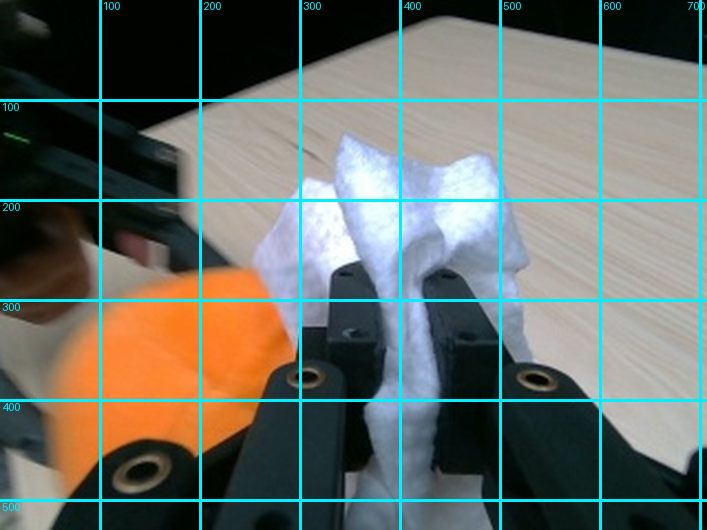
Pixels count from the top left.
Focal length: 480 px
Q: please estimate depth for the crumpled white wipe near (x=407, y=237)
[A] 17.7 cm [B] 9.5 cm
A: B
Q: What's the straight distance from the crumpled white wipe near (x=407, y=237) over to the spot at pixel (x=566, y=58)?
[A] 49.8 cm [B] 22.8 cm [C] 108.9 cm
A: A
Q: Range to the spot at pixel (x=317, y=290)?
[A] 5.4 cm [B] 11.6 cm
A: B
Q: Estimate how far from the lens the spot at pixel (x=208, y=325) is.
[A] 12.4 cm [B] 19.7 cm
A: A
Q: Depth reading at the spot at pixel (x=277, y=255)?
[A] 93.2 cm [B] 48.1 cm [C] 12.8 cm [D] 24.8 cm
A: C
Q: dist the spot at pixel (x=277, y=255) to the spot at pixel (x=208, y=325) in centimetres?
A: 2.6 cm
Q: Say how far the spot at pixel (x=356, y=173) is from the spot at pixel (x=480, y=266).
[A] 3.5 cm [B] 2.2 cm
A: A
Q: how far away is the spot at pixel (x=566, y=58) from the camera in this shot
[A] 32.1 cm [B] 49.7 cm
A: B
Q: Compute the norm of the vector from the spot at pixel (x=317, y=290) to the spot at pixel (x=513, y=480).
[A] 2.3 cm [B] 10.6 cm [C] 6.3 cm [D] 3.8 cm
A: C
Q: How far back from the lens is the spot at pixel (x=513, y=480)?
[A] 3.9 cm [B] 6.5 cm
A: B
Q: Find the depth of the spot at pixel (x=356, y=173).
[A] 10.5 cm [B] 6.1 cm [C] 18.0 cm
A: A
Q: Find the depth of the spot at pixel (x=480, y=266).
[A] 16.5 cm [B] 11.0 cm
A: B
